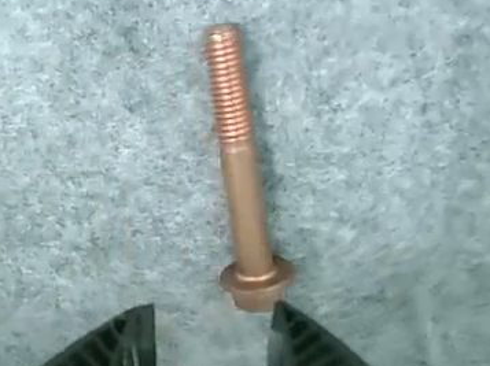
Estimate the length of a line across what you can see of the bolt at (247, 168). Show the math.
Actual span ≈ 7.7 cm
Edge pixels: (237, 26), (259, 311)
Span in pixels = √((259 - 237)² + (311 - 26)²) = 286 px
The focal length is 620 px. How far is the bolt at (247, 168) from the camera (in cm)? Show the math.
Depth = focal length · actual span / span in pixels = 620 · 7.7 / 286 = 16.7 cm
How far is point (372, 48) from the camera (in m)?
0.150
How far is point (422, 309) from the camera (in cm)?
18.1
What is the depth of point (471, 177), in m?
0.162
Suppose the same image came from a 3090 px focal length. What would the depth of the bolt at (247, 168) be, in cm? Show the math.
Depth = focal length · actual span / span in pixels = 3090 · 7.7 / 286 = 83.2 cm
